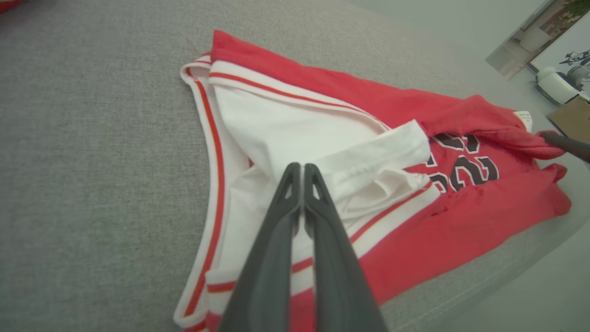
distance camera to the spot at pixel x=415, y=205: 6.0 inches.
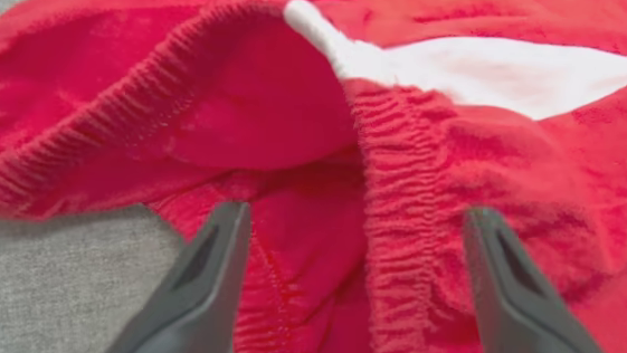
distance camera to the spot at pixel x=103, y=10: 6.3 inches.
